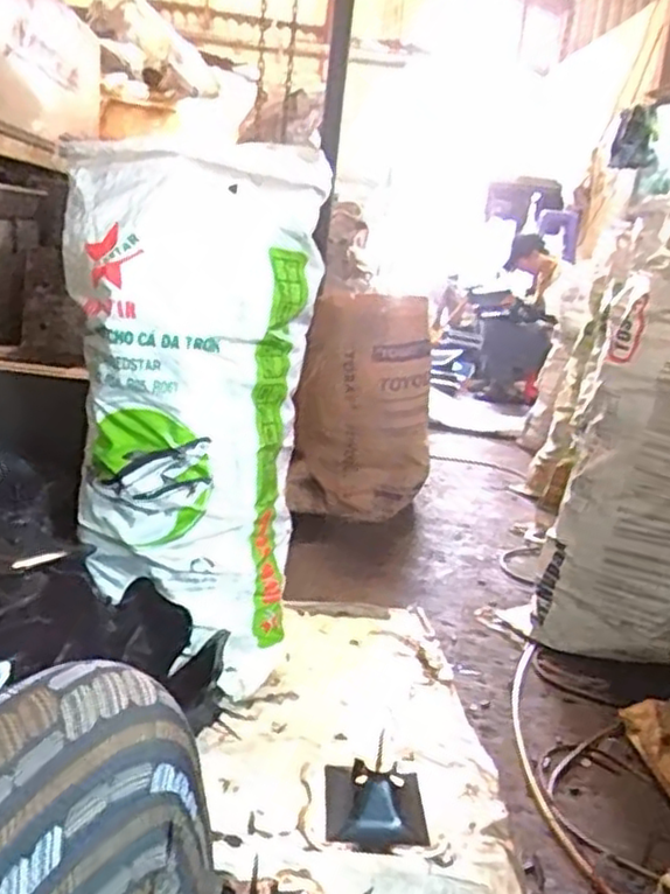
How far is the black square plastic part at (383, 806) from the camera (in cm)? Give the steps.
Edges: (325, 805), (423, 805)
True span ≈ 13.1 cm
Span in the image = 423 - 325 = 98 px
Focal length ≈ 800 px
Distance = focal length · true span / span in the image = 800 · 13.1 / 98 = 106.9 cm
